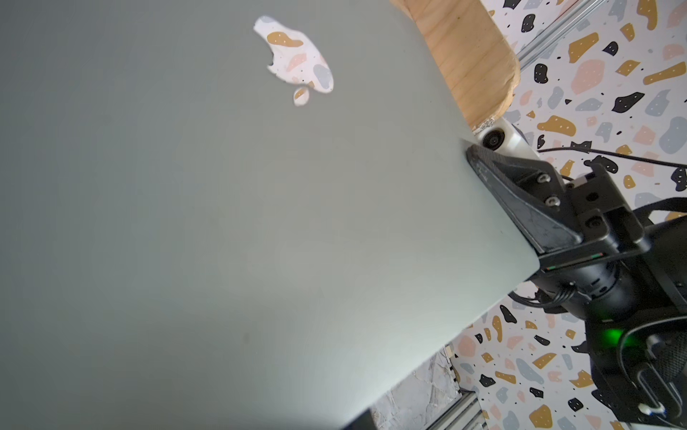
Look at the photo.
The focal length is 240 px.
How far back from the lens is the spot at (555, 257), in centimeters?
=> 14.9cm
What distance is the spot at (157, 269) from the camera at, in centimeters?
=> 4.9cm
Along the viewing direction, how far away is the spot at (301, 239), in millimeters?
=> 68mm
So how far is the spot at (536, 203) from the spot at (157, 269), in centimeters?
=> 18.2cm
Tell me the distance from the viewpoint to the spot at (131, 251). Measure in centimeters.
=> 4.8cm
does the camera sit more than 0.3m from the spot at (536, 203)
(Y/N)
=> N
